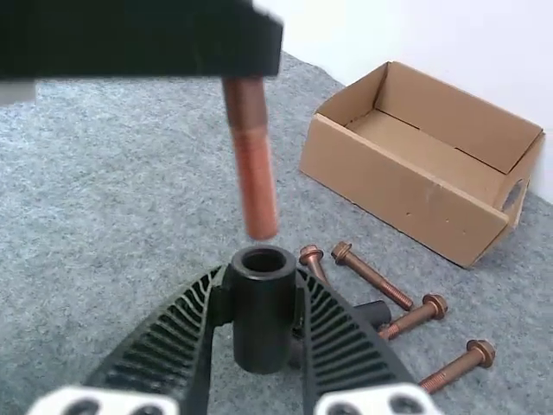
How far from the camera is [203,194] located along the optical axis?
0.355 metres

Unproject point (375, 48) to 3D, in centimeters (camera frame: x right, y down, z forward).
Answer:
(11.7, -20.6, 50.6)

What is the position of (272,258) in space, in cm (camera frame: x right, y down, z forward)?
(-0.4, 1.7, 13.4)

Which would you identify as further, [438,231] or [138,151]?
[138,151]

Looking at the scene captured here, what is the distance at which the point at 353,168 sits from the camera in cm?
35.2

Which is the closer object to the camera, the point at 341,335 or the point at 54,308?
the point at 341,335

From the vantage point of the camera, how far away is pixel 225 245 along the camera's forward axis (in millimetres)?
322

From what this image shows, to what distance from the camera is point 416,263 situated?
0.347 m

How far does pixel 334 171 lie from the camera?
14.46 inches

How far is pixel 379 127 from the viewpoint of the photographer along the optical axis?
0.480 meters

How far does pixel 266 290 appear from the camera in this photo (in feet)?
0.387

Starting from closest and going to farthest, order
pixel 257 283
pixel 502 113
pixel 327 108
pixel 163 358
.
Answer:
pixel 163 358, pixel 257 283, pixel 327 108, pixel 502 113

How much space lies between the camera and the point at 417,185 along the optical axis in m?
0.321

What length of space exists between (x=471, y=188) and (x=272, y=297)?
1.243 ft

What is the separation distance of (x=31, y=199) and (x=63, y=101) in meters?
0.141

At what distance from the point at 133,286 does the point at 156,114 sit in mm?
214

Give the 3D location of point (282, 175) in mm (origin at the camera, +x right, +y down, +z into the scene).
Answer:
(-2, -32, 394)

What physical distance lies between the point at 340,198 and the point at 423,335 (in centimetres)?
14.7

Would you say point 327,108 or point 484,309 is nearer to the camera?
point 484,309

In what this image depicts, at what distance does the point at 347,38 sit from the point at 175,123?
0.866 feet

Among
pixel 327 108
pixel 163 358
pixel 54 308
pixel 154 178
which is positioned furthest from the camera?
pixel 327 108

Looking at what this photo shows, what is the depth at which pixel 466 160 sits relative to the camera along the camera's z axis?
0.465 meters

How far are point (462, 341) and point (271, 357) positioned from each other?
0.747 feet
